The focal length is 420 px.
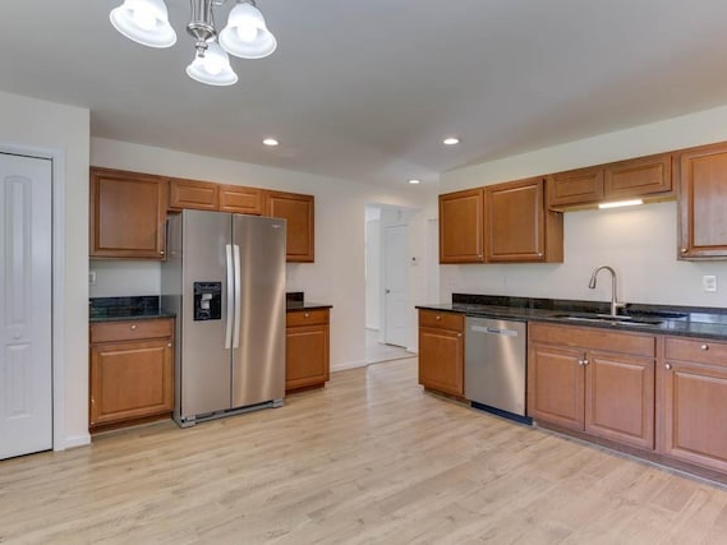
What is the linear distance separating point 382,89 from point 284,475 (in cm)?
253

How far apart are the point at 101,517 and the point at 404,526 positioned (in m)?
1.56

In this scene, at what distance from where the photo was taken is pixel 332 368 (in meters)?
5.30

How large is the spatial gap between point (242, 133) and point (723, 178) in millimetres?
3556

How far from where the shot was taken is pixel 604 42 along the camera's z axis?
2.15 m

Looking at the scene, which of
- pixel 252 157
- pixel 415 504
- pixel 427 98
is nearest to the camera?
pixel 415 504

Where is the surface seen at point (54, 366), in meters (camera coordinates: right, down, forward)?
(-2.20, 0.67, 2.99)

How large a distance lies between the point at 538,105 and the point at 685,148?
3.64 ft

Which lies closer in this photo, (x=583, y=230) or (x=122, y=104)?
(x=122, y=104)

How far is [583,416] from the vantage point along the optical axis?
3.08 meters

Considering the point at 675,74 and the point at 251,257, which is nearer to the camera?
the point at 675,74

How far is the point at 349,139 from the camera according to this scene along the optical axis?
12.2 feet

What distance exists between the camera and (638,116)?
10.4 feet

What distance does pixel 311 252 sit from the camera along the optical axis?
15.8 ft

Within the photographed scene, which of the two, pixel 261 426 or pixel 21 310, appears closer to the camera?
pixel 21 310

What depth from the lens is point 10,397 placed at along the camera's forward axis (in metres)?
2.85

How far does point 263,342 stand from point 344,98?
88.2 inches

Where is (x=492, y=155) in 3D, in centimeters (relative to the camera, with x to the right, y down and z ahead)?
(129, -117, 419)

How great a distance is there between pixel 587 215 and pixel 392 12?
2.70 m

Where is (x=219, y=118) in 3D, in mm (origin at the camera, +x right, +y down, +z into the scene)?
(-1113, -1191, 3236)

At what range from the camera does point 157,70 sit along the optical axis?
2.50m

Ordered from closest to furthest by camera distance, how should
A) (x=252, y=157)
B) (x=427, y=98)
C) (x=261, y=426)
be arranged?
(x=427, y=98) < (x=261, y=426) < (x=252, y=157)

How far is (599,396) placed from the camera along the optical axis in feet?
9.81
